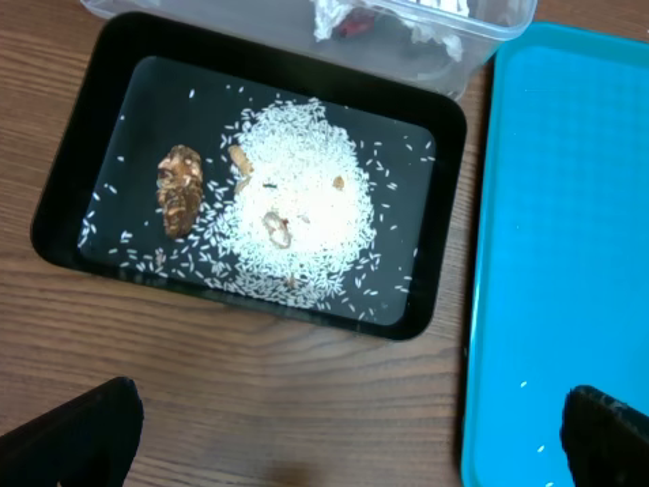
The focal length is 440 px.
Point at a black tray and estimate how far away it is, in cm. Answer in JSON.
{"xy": [159, 59], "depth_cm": 34.3}
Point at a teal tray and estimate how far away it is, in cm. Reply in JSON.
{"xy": [626, 284], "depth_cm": 37.0}
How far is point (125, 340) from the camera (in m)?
0.313
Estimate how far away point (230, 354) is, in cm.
32.2
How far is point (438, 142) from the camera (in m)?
0.359
